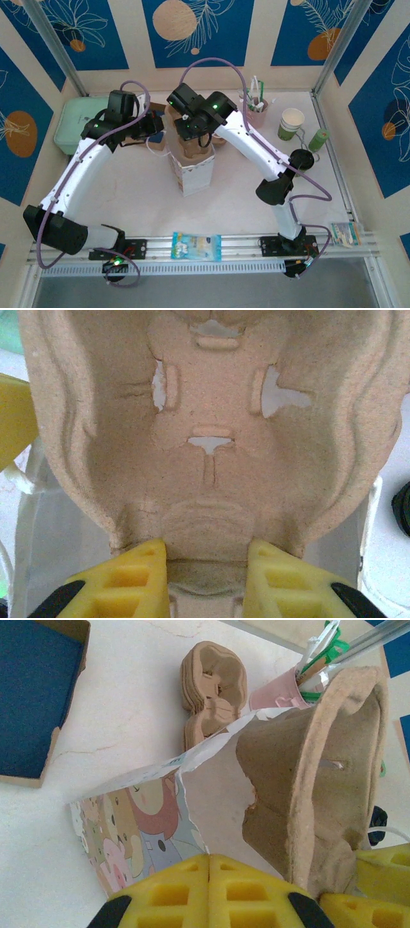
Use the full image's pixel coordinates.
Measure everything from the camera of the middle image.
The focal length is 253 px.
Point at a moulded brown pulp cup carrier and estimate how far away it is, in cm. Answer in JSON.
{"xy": [211, 406], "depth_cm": 10.6}
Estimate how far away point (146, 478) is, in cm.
9.7
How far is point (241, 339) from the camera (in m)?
0.10
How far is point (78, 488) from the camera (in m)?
0.08
